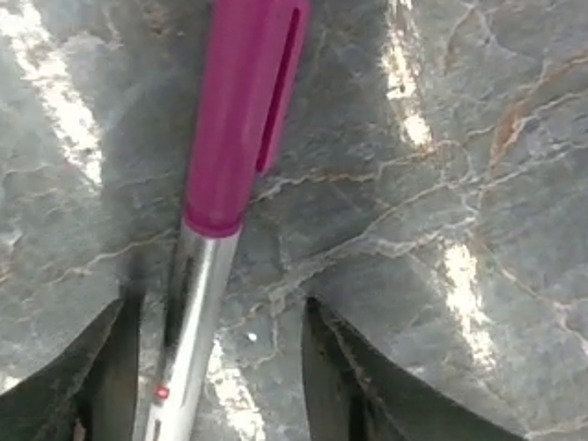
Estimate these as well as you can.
Give the depth of the surface at (83, 429) relative to the camera.
A) 2.2 inches
B) 3.7 inches
Answer:
B) 3.7 inches
What's the depth to the surface at (35, 368)?
A) 12.4 inches
B) 6.2 inches
C) 24.6 inches
D) 3.1 inches
Answer:
B) 6.2 inches
Is it the surface at (531, 299) or the surface at (152, 120) that's farther from the camera?
A) the surface at (152, 120)
B) the surface at (531, 299)
Answer:
B) the surface at (531, 299)
Range to the surface at (190, 310)?
A) 4.0 inches
B) 5.6 inches
Answer:
B) 5.6 inches
I'd like the distance from the camera to the surface at (229, 109).
A) 9.5 inches
B) 20.1 inches
C) 4.5 inches
Answer:
C) 4.5 inches
Looking at this photo, what's the depth of the surface at (78, 39)?
A) 17.5 inches
B) 4.6 inches
C) 8.9 inches
Answer:
B) 4.6 inches
